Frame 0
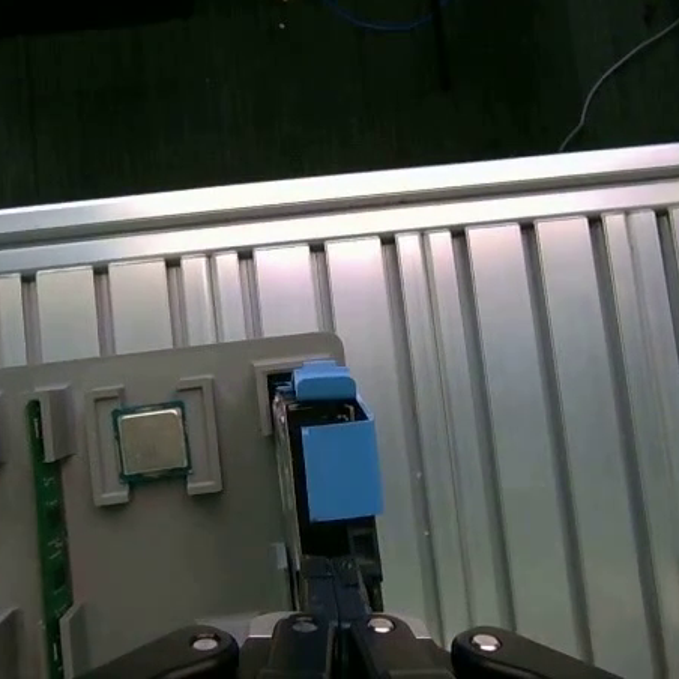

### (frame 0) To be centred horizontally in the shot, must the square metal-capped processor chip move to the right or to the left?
right

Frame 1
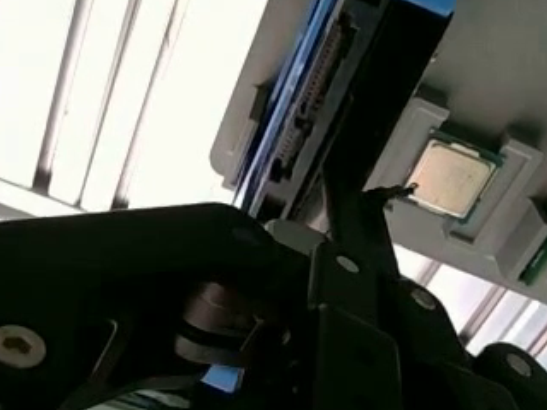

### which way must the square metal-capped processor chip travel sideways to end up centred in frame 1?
left

